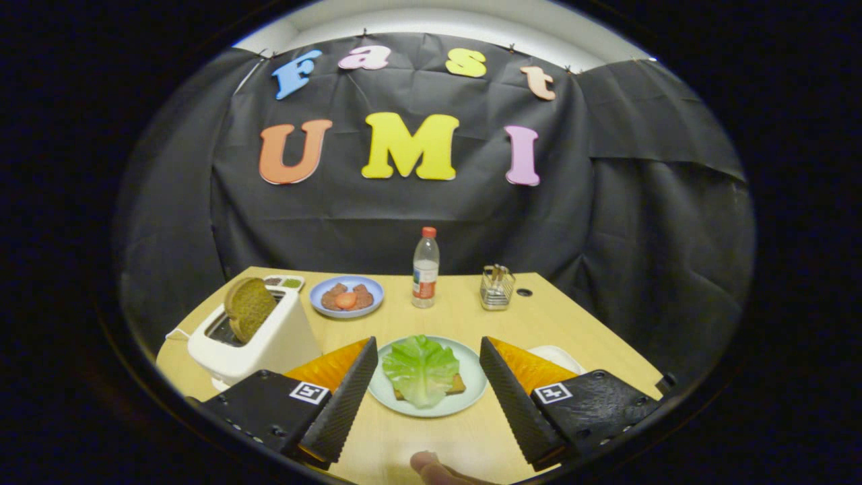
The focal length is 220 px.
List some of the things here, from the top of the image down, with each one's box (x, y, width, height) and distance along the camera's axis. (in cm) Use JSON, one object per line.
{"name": "yellow letter", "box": [361, 112, 98, 68], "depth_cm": 74.0}
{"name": "orange letter", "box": [259, 119, 73, 66], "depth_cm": 61.3}
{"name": "plastic bottle", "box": [412, 227, 28, 82], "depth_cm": 49.8}
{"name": "blue plate", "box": [309, 275, 75, 44], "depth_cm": 56.9}
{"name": "brown meat piece", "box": [350, 284, 24, 27], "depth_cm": 51.1}
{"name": "tomato slice", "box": [335, 292, 22, 18], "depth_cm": 48.1}
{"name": "white plate", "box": [368, 335, 120, 83], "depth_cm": 30.1}
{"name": "green lettuce leaf", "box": [383, 335, 76, 73], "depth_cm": 30.2}
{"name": "white plate", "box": [528, 345, 59, 30], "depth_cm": 34.2}

